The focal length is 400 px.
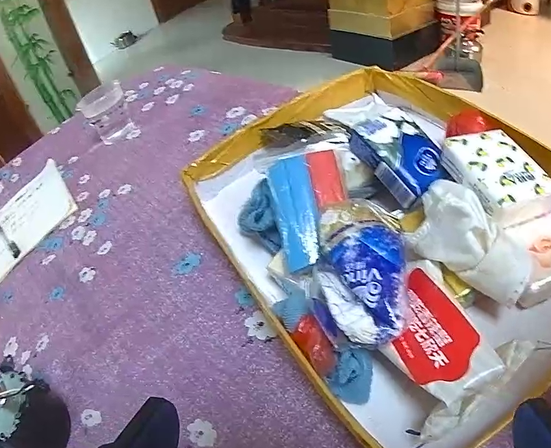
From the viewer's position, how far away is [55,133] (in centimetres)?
64.9

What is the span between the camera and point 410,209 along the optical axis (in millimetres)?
279

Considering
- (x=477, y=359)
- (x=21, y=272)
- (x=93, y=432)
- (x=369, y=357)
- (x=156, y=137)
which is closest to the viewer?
(x=477, y=359)

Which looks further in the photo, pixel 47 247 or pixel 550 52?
pixel 550 52

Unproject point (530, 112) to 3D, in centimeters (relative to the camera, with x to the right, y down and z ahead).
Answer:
(118.9, -58.8, 159.6)

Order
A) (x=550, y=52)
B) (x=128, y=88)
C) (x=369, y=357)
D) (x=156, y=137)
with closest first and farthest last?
(x=369, y=357), (x=156, y=137), (x=128, y=88), (x=550, y=52)

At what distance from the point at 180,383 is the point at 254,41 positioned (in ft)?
9.807

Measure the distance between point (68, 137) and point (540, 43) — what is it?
2.867 metres

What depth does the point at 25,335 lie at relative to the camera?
0.332 meters

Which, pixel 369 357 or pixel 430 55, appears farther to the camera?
pixel 430 55

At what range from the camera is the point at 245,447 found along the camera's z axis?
213 mm

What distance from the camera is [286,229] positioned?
25.9cm

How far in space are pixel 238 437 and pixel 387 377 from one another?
0.099 meters

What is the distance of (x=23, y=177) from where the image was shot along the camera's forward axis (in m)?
0.584

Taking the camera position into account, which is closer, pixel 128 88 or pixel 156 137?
pixel 156 137

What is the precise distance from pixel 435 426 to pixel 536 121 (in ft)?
6.165

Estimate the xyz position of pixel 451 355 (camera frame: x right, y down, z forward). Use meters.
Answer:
(0.083, 0.061, 0.168)

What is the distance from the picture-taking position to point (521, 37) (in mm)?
2249

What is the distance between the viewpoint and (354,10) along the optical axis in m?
2.009

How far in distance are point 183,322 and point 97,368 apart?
0.277ft

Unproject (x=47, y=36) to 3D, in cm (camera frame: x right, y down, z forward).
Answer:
(-79.9, -66.1, 110.1)

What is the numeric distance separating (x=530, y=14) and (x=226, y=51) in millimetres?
2575

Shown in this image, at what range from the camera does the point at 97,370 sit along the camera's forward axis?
28.2cm
